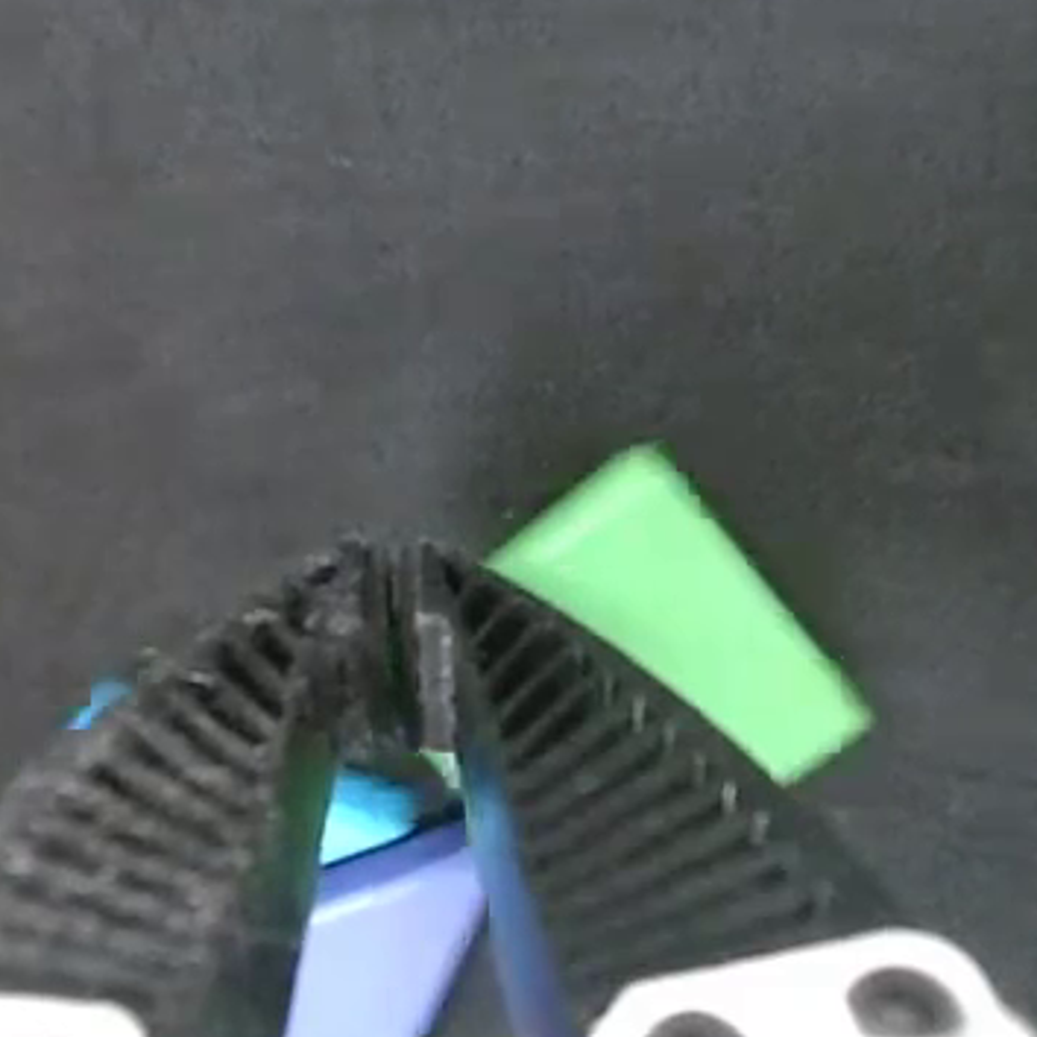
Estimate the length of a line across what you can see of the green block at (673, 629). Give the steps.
Actual span: about 3.5 cm
Edges: (568, 497), (795, 780)
Apparent span = sqrt((795 - 568)^2 + (780 - 497)^2) = 363 px
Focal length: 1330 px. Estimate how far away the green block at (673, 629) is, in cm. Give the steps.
Distance from the camera = focal length * actual span / apparent span = 1330 * 3.5 / 363 = 12.8 cm
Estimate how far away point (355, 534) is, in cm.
13.5
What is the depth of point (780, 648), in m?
0.125
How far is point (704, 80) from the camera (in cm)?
12.4
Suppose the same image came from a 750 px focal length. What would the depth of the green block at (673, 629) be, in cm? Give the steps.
Distance from the camera = focal length * actual span / apparent span = 750 * 3.5 / 363 = 7.2 cm
